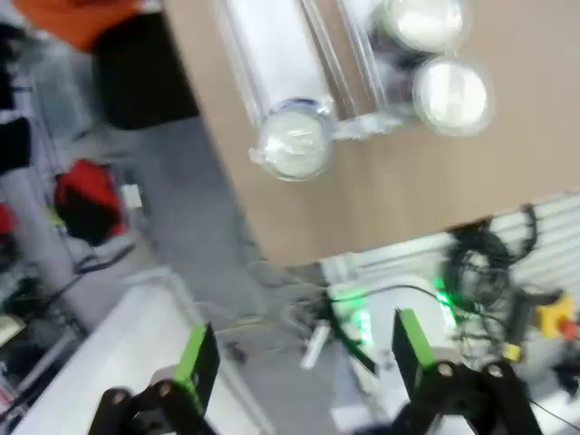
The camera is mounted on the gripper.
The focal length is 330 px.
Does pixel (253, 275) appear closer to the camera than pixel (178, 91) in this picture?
No.
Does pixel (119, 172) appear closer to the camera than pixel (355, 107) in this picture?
No.
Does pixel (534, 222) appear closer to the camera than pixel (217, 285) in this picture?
Yes.
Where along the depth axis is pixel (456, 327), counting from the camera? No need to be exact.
Approximately 521 mm.
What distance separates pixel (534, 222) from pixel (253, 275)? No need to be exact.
Approximately 1212 mm.
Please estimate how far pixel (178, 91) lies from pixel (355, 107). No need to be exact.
Approximately 664 mm.
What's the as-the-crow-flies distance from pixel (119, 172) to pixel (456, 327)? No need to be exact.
Approximately 1328 mm.
